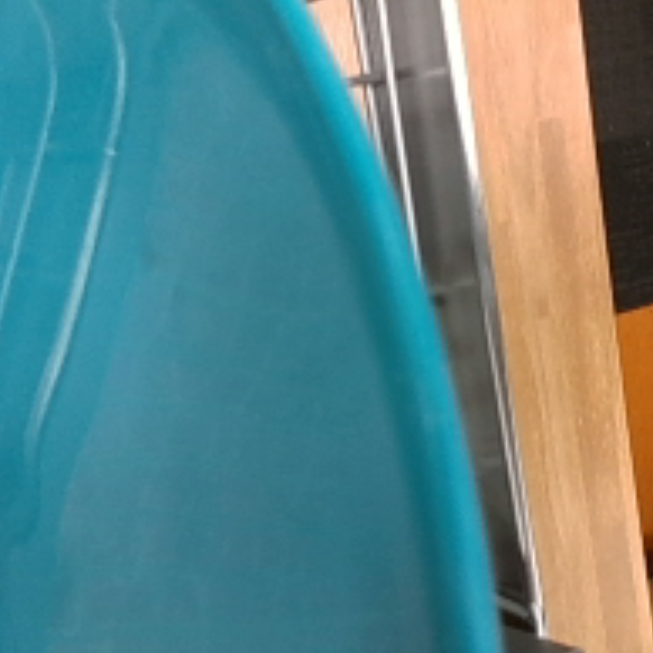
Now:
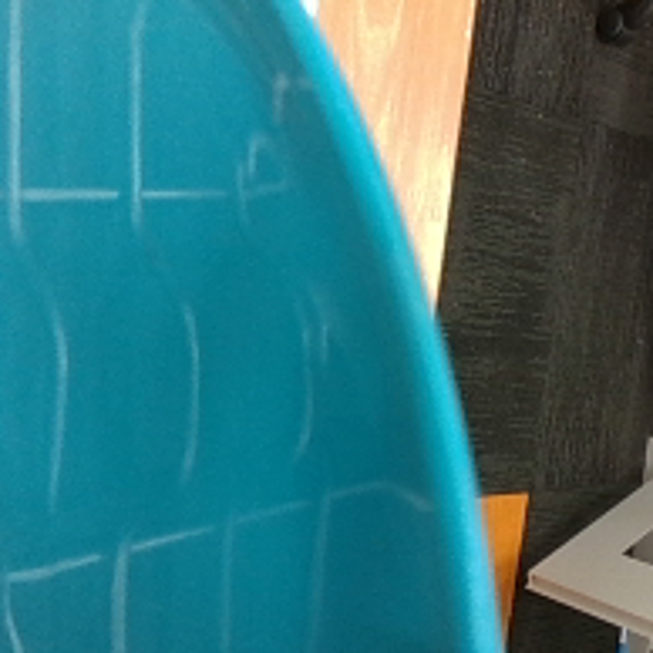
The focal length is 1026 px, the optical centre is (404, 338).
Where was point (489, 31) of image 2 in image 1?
out of view
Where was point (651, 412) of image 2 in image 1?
out of view
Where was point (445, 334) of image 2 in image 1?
[644, 145]
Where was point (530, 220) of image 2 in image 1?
out of view
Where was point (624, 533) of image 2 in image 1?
out of view
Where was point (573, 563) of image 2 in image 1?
out of view
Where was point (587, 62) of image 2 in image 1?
out of view
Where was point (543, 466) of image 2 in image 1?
out of view
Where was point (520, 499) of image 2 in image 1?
out of view
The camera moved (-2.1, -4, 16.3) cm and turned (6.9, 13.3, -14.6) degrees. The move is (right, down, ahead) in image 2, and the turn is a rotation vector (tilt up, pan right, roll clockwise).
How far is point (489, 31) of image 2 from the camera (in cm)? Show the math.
Match in image 1: out of view, so can't triangulate
Depth ≈ 141.8 cm
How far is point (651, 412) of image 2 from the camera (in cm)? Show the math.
Match in image 1: out of view, so can't triangulate
Depth ≈ 183.7 cm
